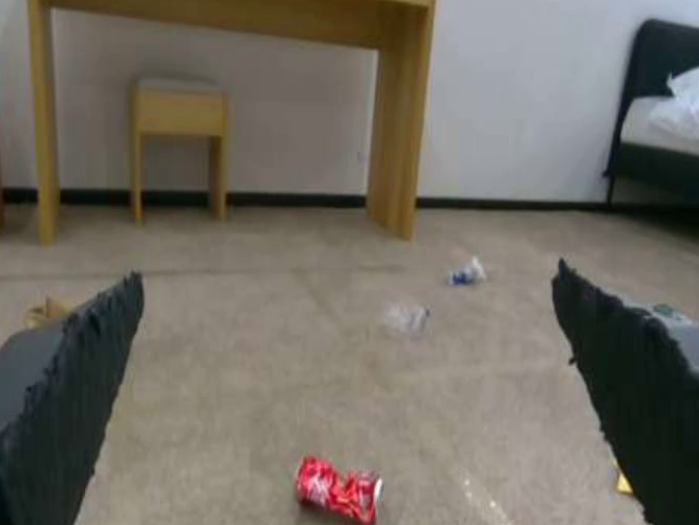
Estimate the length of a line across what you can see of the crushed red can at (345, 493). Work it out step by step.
Physical size ≈ 12.6 cm
Opposite edges: (294, 479), (378, 503)
Size in pixels = sqrt((378 - 294)^2 + (503 - 479)^2) = 87 px
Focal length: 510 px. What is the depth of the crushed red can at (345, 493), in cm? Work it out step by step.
Depth = focal length * physical size / size in pixels = 510 * 12.6 / 87 = 73.9 cm
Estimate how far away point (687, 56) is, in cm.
292.0
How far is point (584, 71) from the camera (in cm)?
278.2
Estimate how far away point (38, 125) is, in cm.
158.2
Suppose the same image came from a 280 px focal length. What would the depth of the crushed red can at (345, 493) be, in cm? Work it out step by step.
Depth = focal length * physical size / size in pixels = 280 * 12.6 / 87 = 40.6 cm
